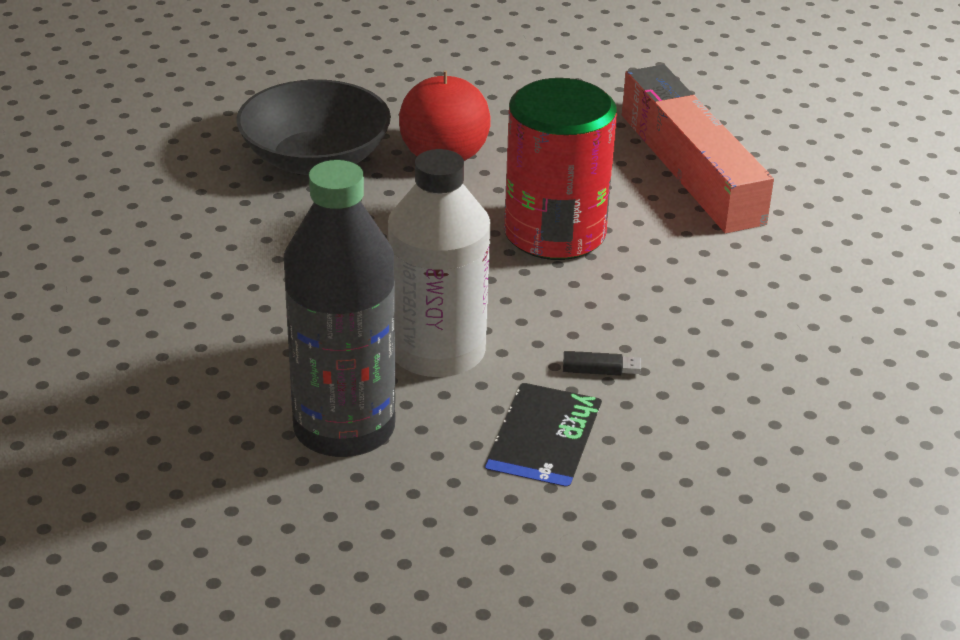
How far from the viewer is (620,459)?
3.379 feet

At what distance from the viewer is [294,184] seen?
1.268 metres

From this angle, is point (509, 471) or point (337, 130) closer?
point (509, 471)

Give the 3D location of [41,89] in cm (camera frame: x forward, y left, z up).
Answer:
(137.2, 35.7, 18.7)

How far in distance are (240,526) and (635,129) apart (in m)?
0.524

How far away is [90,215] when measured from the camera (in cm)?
122.8

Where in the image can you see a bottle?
[439, 270]

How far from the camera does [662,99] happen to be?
1299mm

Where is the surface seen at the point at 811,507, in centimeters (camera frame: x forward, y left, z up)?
(100.0, -19.6, -11.1)

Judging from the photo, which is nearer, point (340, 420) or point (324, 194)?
point (324, 194)

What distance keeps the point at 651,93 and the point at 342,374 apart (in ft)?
1.433

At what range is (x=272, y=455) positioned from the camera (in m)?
1.025

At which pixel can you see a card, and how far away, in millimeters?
(544, 434), 1045 millimeters

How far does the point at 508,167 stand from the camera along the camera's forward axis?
117.9 centimetres

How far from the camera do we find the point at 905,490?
3.326ft

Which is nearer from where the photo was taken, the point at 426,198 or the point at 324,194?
the point at 324,194

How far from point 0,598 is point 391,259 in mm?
287

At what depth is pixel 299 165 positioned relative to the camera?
124.2 cm
